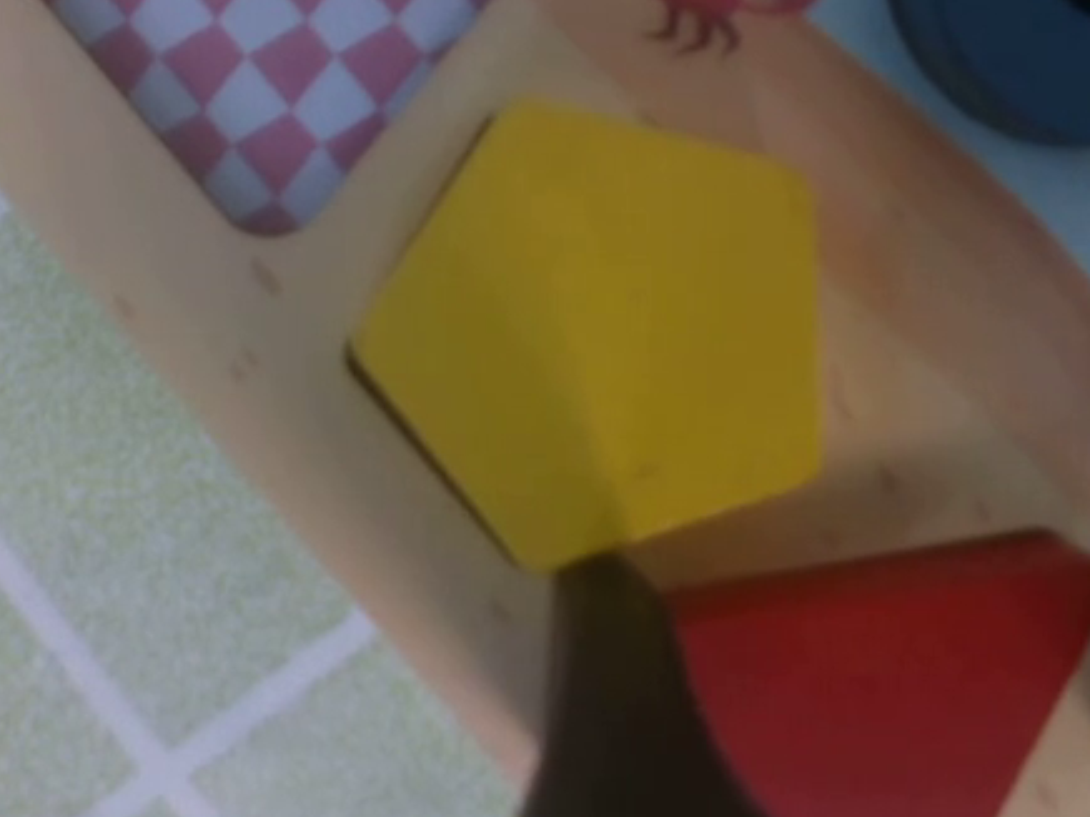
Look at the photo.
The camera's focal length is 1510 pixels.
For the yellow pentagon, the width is 37 mm.
